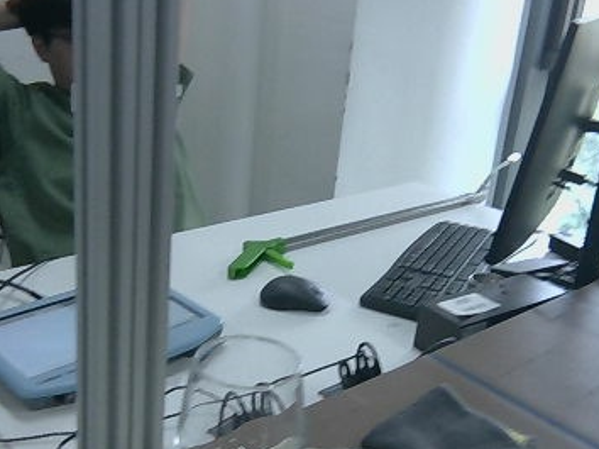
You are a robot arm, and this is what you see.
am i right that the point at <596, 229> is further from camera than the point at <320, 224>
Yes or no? No
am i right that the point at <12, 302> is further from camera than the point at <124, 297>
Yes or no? Yes
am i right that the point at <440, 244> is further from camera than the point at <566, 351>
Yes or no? Yes
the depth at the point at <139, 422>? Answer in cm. 62.3
